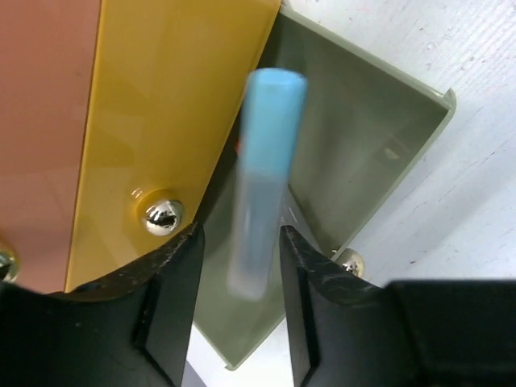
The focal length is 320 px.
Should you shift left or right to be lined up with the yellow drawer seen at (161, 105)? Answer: Left.
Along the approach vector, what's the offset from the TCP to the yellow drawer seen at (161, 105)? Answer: 0.027 meters.
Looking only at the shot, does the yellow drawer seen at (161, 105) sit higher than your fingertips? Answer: Yes.
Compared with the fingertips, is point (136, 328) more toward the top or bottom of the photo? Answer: Bottom.
